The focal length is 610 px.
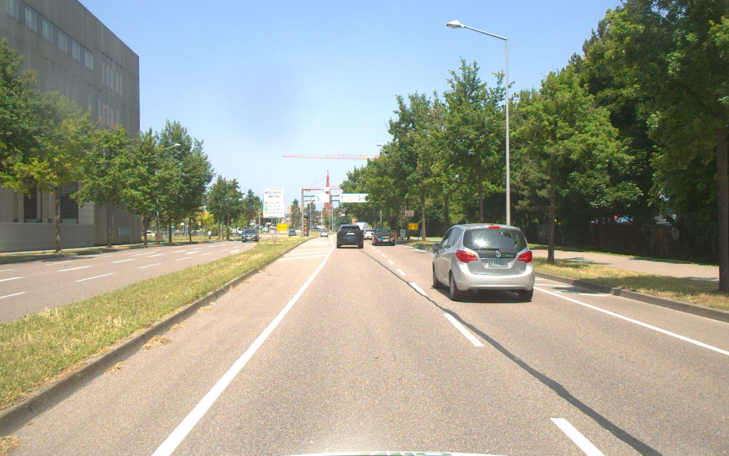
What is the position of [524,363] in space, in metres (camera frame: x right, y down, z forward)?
(1.77, 1.51, 7.01)

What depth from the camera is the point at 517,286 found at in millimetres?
11924

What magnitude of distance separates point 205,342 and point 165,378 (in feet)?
5.93

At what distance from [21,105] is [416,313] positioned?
89.2 feet

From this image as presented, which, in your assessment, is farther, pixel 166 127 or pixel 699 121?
pixel 166 127

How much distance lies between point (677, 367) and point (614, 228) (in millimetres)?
39665

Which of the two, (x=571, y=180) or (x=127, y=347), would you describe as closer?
(x=127, y=347)

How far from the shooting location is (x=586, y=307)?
1177 cm

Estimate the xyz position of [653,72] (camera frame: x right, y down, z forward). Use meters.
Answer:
(5.74, -2.93, 12.43)

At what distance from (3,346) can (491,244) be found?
27.7 ft

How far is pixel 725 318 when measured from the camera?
409 inches

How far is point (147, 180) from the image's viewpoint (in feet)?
196

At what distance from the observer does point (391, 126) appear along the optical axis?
52.0 metres

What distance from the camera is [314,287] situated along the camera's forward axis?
50.3ft

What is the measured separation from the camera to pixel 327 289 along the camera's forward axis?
14.8m

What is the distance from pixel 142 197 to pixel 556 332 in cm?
5497

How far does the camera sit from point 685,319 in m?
10.4

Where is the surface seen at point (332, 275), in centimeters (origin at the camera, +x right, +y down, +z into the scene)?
(-121, 153, 1930)

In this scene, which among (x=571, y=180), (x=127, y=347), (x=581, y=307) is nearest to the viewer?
(x=127, y=347)

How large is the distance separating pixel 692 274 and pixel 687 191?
19.5 ft

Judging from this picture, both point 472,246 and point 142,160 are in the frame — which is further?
point 142,160

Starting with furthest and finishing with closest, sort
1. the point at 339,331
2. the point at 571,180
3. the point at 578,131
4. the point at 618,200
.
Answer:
the point at 571,180 → the point at 618,200 → the point at 578,131 → the point at 339,331

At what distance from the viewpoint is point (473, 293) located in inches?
495
